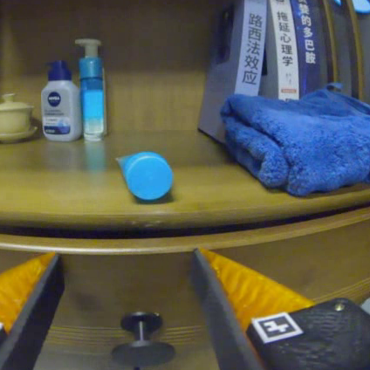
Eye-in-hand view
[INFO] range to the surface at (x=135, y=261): 0.151 m.
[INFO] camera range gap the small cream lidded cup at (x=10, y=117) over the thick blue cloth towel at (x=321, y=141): 0.176 m.
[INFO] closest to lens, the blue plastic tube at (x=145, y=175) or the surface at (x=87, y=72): The blue plastic tube at (x=145, y=175).
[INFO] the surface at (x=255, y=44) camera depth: 0.335 m.
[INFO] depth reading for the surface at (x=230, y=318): 0.091 m.
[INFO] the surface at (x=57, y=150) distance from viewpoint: 0.350 m.
